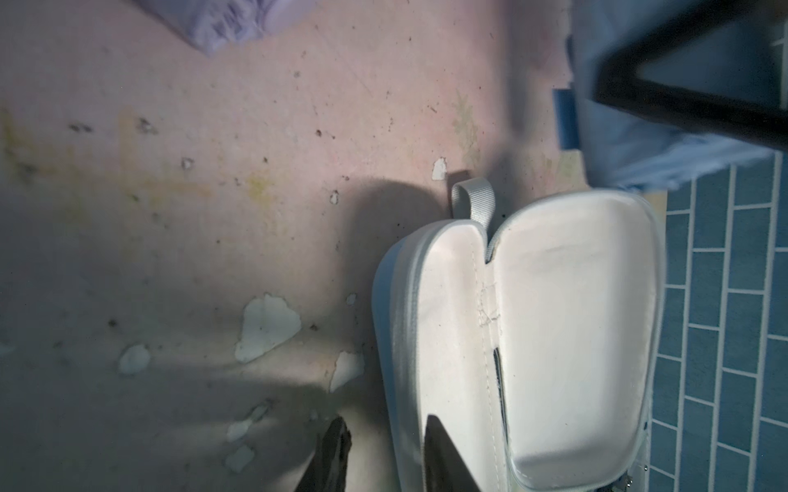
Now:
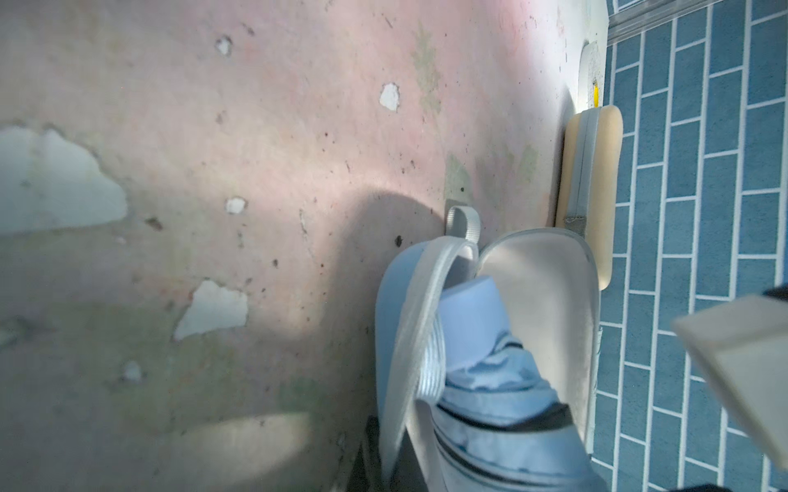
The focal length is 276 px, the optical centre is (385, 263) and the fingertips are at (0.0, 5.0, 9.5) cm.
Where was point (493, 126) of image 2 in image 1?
[529, 143]
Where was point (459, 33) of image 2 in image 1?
[491, 78]
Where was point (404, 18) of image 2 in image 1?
[444, 98]
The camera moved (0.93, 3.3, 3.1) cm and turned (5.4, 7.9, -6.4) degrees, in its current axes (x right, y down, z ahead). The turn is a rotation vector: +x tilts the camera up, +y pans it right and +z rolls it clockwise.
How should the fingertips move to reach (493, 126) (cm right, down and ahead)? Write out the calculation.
Same point in image 1: (529, 143)
Lens distortion: small
Without the rotation = (529, 143) rotated by (-5.4, -7.9, 6.4) degrees = (490, 192)
Disparity in y = 192 − 126 = 66 px
Pixels from centre = 192 − 263 = -71 px
Depth = (focal length × move down − pixels from centre × move ahead) / disparity = (276 × 3.3 − (-71) × 3.1) / 66 = (910.8 − (-220.1)) / 66 = 1130.9 / 66 = 17.1 cm
Right of the camera ≈ 6.8 cm
Down from the camera ≈ -8.0 cm
From the fingertips = (right, down, depth) − fingertips = (6.8, -8.0, 17.1) − (0.0, 5.0, 9.5) = (6.8, -13.0, 7.6) cm
Would closing now pinch that exact spot? no
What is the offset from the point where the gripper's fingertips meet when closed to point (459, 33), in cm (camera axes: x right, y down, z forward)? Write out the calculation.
Same point in image 1: (491, 78)
Lens distortion: small
Without the rotation = (491, 78) rotated by (-5.4, -7.9, 6.4) degrees = (461, 130)
Disparity in y = 130 − 33 = 97 px
Pixels from centre = 130 − 263 = -133 px
Depth = (focal length × move down − pixels from centre × move ahead) / disparity = (276 × 3.3 − (-133) × 3.1) / 97 = (910.8 − (-412.3)) / 97 = 1323.1 / 97 = 13.6 cm
Right of the camera ≈ 3.6 cm
Down from the camera ≈ -10.7 cm
From the fingertips = (right, down, depth) − fingertips = (3.6, -10.7, 13.6) − (0.0, 5.0, 9.5) = (3.6, -15.7, 4.1) cm
Would closing now pinch that exact spot? no
